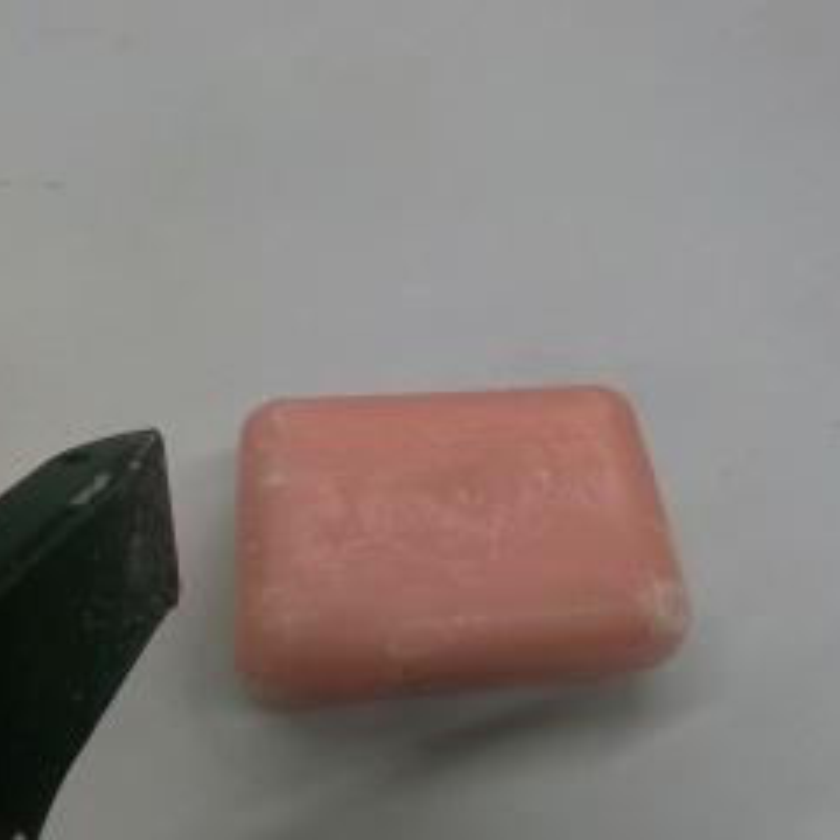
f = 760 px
What's the actual width across the pink soap bar near (456, 537) (millimeters)?
It measures about 73 millimetres.

What is the depth value of the pink soap bar near (456, 537) (millimeters)?
I'd say 127 millimetres.

